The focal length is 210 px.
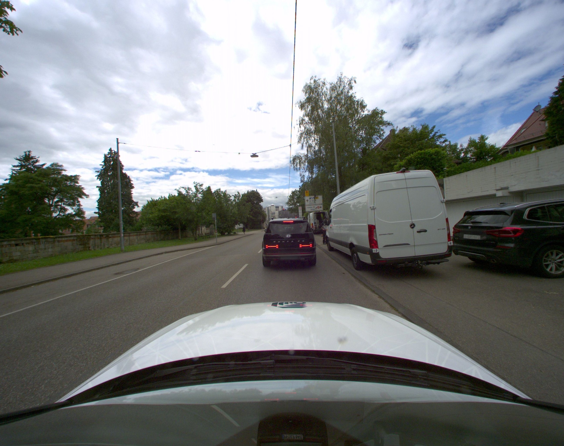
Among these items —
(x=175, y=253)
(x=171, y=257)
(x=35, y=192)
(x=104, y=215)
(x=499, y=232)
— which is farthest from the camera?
(x=104, y=215)

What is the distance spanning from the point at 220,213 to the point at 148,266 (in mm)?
24470

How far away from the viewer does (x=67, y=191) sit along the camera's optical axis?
1509 inches

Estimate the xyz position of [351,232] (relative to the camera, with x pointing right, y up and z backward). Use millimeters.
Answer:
(2017, -319, -6521)

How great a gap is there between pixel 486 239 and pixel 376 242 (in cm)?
257

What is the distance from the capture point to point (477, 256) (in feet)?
16.6

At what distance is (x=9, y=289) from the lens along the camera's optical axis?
6509 mm

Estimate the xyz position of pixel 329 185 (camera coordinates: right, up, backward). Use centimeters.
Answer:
(426, 352, -2074)

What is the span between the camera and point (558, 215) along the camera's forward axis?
4.57m

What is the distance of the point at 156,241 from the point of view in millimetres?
25343

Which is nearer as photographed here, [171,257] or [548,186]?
[548,186]

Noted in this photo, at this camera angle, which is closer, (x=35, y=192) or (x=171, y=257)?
(x=171, y=257)

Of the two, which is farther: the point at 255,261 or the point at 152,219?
the point at 152,219

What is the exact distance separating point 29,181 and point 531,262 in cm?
5720

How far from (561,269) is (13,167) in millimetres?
97315

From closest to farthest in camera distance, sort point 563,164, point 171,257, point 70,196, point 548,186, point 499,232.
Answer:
point 499,232 < point 563,164 < point 548,186 < point 171,257 < point 70,196

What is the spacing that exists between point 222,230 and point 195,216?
10.2m

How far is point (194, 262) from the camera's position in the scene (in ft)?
31.4

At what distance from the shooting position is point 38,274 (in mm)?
8507

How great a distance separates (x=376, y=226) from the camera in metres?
5.10

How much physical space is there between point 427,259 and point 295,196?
60.0 metres

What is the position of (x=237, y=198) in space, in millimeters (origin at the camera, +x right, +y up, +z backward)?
(-8554, 3965, -37160)

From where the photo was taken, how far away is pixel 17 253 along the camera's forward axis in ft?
38.6
